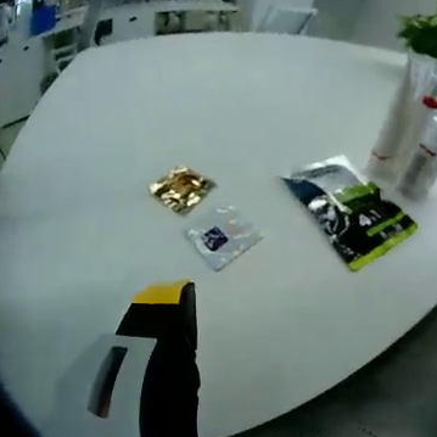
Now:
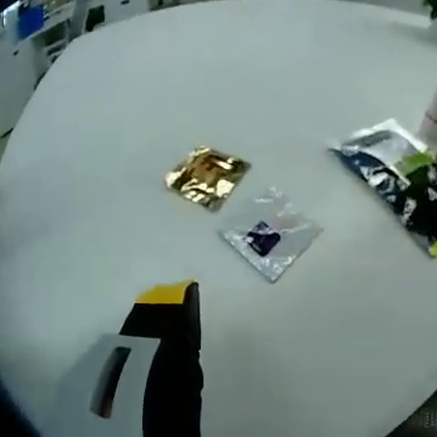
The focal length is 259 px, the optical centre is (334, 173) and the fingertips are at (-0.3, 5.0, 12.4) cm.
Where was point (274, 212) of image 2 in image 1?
[228, 220]
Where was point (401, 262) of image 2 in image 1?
[323, 271]
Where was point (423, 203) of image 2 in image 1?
[353, 227]
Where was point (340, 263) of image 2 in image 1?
[272, 264]
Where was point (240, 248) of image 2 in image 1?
[197, 244]
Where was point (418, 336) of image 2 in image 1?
[328, 333]
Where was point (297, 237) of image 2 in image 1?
[241, 241]
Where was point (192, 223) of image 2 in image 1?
[165, 223]
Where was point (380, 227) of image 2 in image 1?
[311, 242]
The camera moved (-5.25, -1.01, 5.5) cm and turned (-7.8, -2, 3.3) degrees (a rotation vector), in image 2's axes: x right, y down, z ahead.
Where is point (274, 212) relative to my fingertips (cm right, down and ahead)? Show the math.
Same point in image 1: (228, 220)
Lens distortion: too large to triangulate
Estimated depth: about 21.0 cm
Right of the camera = (x - centre x) * depth / focal length = (274 - 334) * 21.0 / 259 = -4.9 cm
Down from the camera = (y - centre y) * depth / focal length = (212 - 173) * 21.0 / 259 = 3.2 cm
Offset = (right, down, depth) - fingertips = (-4.9, 3.2, 21.0) - (-0.3, 5.0, 12.4) = (-4.6, -1.8, 8.6) cm
Between the fingers? no
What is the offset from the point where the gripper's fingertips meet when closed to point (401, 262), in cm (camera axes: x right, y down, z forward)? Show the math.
Same point in image 1: (323, 271)
Lens distortion: too large to triangulate
Estimated depth: about 19.9 cm
Right of the camera: about 5.5 cm
Down from the camera: about 7.3 cm
Offset = (right, down, depth) - fingertips = (5.5, 7.3, 19.9) - (-0.3, 5.0, 12.4) = (5.8, 2.3, 7.5) cm
Between the fingers? no
